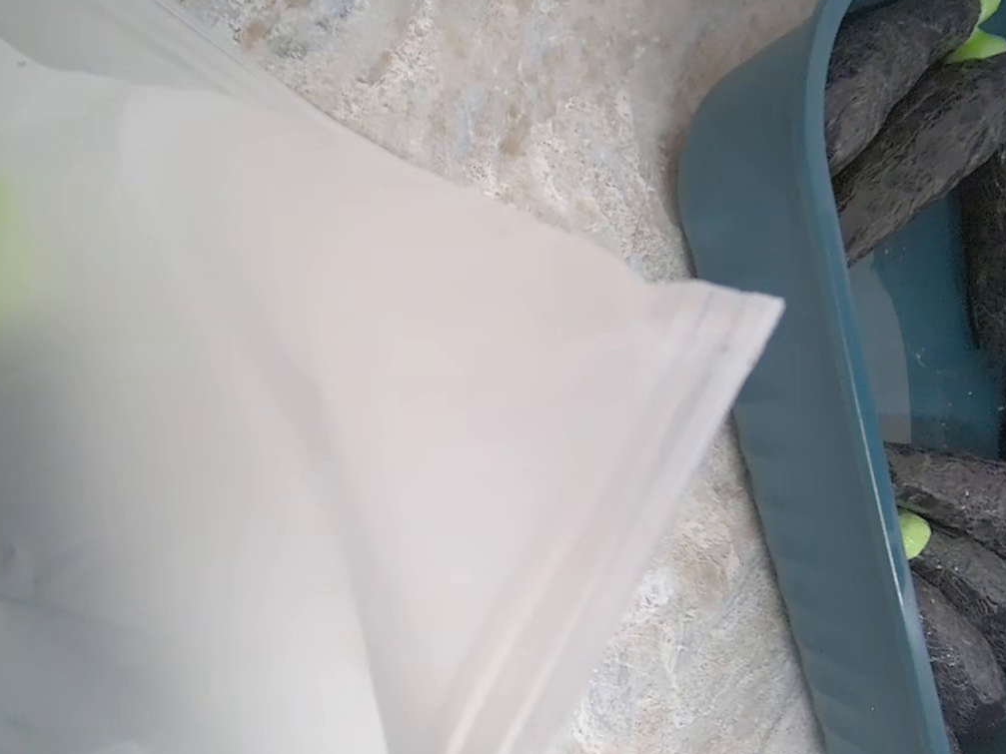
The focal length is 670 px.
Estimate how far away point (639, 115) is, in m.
0.246
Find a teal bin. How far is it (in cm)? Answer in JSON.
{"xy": [922, 399], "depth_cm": 33.8}
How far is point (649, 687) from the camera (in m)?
0.273
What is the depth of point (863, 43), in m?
0.270
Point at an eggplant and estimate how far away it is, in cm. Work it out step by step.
Position in the image: (982, 495)
Edges: (952, 528), (986, 458)
Apparent span = √((986 − 952)² + (528 − 458)²) = 78 px
True span ≈ 3.5 cm
Depth = focal length × true span / apparent span = 670 × 3.5 / 78 = 30.1 cm
